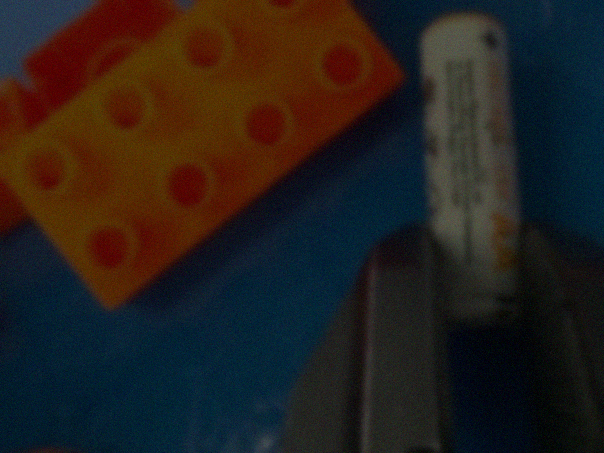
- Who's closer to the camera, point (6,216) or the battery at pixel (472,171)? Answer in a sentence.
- The battery at pixel (472,171) is nearer.
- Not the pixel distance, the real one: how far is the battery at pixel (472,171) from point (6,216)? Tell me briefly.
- 8.6 centimetres or so.
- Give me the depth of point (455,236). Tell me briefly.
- Approximately 9.1 centimetres.
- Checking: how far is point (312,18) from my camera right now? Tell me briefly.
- Roughly 10.9 centimetres from the viewpoint.
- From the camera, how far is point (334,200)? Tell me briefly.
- Estimated at 11.4 centimetres.
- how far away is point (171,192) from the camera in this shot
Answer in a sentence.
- It's 10.7 centimetres away.
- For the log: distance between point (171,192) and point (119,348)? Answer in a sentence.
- I get 3.1 centimetres.
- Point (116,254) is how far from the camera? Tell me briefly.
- Approximately 10.9 centimetres.
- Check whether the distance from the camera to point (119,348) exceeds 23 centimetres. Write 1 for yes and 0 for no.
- 0
